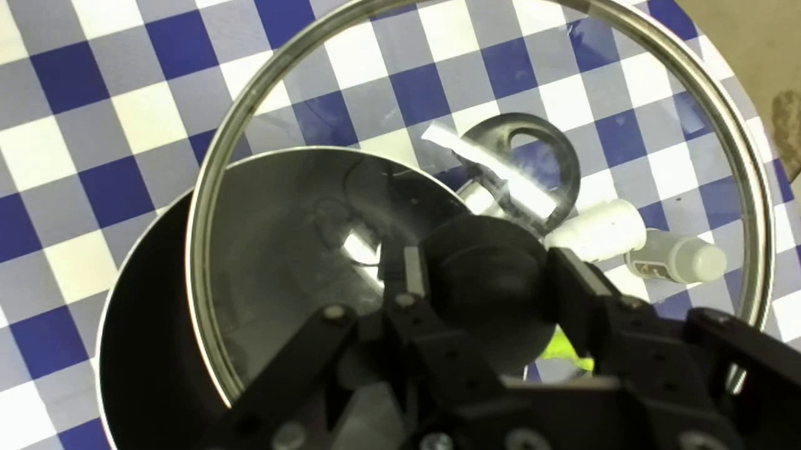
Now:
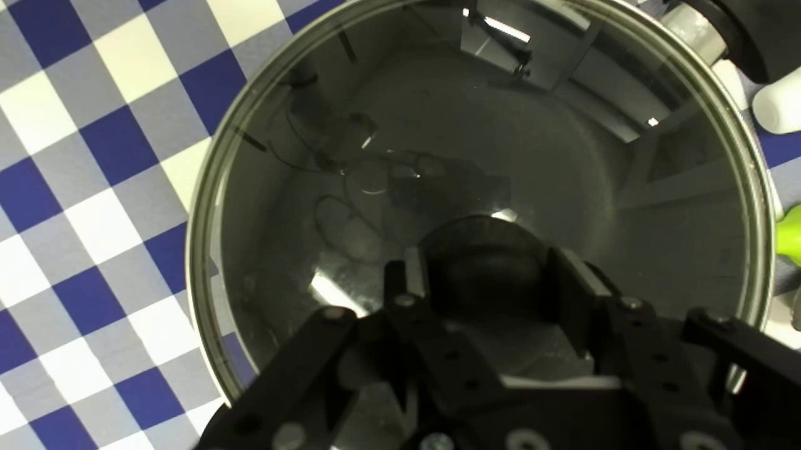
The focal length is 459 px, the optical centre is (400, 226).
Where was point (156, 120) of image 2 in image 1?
[48, 212]
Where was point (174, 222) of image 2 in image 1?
[49, 308]
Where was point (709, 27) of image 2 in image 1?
[494, 203]
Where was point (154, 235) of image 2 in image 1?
[23, 320]
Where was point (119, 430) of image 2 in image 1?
out of view
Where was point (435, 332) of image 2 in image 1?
on the gripper
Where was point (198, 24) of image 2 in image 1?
[106, 133]
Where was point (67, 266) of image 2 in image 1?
out of view
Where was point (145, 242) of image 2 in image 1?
[12, 327]
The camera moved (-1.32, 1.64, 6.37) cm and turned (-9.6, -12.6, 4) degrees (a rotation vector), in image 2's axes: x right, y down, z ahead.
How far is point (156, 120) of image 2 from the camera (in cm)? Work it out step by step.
Match in image 1: (48, 212)
Lens distortion: small
Corrected for the turn = (48, 212) rotated by (9.6, 12.6, -4) degrees = (181, 159)
Disparity in y = 159 - 120 = 39 px
Pixels from centre = 159 - 226 = -67 px
Depth = (focal length * move down - pixels from centre * move ahead) / disparity = (459 * 1.64 - (-67) * 6.37) / 39 = (752.76 - (-426.79)) / 39 = 1179.55 / 39 = 30.2 cm
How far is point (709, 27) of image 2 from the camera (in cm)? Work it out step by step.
Match in image 1: (494, 203)
Lens distortion: small
Corrected for the turn = (494, 203) rotated by (9.6, 12.6, -4) degrees = (605, 109)
Disparity in x = 605 - 709 = -104 px
Pixels from centre = 605 - 400 = 205 px
Depth = (focal length * move right - pixels from centre * move ahead) / disparity = (459 * (-1.32) - 205 * 6.37) / (-104) = (-605.88 - 1305.85) / (-104) = -1911.73 / (-104) = 18.4 cm
